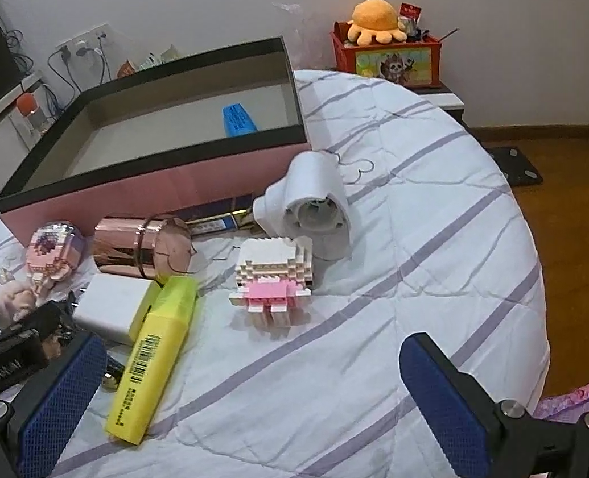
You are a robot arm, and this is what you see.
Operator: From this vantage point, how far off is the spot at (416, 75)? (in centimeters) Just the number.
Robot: 99.1
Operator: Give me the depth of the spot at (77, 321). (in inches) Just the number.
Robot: 7.3
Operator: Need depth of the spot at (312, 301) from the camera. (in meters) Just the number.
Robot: 0.194
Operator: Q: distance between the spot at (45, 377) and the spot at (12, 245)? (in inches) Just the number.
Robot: 11.7
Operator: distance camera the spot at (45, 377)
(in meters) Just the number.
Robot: 0.070
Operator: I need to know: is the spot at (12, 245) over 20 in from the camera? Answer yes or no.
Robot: No
